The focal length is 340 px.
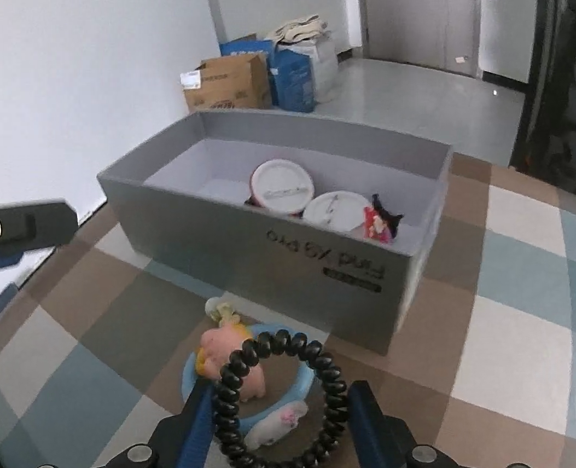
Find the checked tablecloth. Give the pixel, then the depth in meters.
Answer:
(521, 358), 0.127 meters

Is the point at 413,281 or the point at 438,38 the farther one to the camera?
the point at 438,38

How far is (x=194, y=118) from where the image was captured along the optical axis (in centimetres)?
23.7

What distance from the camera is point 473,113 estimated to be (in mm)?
1435

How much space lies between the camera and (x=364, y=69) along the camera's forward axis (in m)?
2.03

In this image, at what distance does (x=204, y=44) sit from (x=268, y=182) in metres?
1.23

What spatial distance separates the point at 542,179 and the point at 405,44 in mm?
2166

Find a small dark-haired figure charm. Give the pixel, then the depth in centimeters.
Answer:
[382, 221], 17.6 centimeters

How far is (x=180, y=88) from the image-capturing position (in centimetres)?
113.7

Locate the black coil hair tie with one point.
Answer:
(283, 408)

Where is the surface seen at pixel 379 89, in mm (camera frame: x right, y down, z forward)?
(490, -812, 1695)

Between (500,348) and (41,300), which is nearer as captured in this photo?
(500,348)

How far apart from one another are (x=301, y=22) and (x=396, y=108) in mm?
583

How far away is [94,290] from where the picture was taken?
0.20 m

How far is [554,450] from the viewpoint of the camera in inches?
3.48

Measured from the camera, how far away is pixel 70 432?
0.12m

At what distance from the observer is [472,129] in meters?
1.28

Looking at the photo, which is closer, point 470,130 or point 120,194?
point 120,194

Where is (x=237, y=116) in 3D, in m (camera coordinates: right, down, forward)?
(-0.034, -0.083, 0.225)

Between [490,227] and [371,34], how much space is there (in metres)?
2.53
